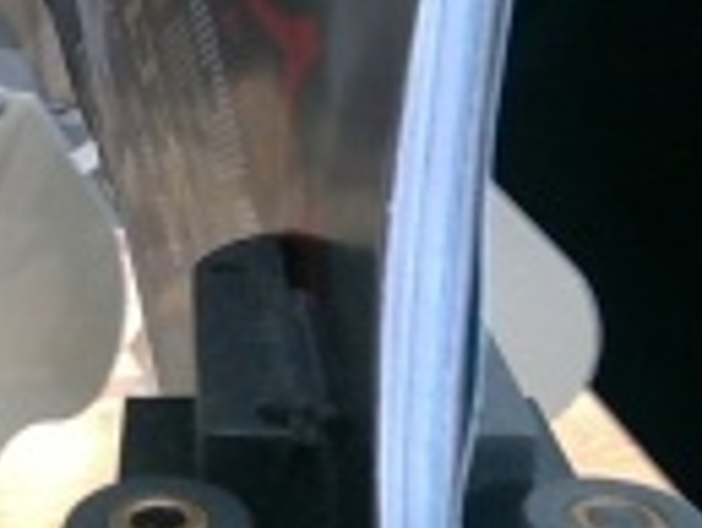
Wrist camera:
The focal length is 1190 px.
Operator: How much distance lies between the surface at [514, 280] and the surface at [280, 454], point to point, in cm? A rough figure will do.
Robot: Roughly 44 centimeters in a straight line.
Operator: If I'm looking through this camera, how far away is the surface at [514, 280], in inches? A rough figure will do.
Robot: It's roughly 20 inches from the lens.
